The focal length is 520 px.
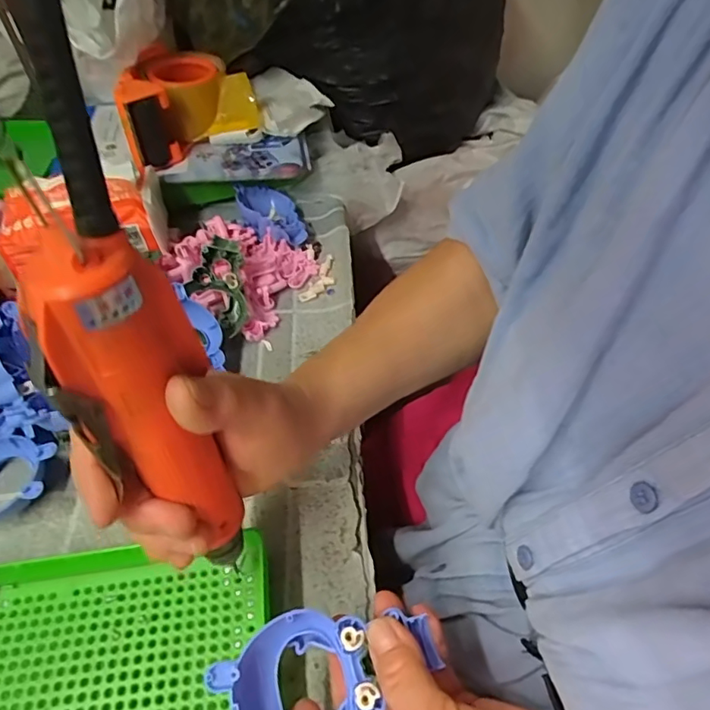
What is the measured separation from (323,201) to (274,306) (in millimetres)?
152

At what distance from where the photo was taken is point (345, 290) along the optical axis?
0.483 meters

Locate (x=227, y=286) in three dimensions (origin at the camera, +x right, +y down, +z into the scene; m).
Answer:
(-0.108, -0.058, 0.442)

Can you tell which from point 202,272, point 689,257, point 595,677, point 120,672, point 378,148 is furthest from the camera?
point 378,148

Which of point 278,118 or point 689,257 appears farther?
point 278,118

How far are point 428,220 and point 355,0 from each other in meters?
0.242

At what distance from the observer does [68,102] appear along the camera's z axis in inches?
5.38

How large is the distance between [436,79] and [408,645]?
1.868 ft

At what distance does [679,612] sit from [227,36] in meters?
0.592

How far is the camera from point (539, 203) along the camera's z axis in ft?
0.940

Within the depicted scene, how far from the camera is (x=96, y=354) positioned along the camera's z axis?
0.163 metres

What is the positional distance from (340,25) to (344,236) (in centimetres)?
21.7

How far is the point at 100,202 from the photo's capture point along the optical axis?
0.152m

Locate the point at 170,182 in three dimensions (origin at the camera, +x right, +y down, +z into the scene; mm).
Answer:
(-181, -169, 511)

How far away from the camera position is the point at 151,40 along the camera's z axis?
0.513 meters

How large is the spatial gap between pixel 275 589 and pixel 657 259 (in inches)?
10.94

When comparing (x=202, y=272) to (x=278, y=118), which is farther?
(x=278, y=118)

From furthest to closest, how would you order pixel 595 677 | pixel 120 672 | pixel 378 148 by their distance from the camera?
pixel 378 148 > pixel 120 672 > pixel 595 677

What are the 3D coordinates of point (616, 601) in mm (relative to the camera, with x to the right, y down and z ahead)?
(105, 99, 209)

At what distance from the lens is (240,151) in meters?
0.539

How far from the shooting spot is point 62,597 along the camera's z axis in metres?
0.316

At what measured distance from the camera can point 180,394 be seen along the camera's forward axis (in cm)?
17.7

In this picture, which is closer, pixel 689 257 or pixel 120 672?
pixel 689 257
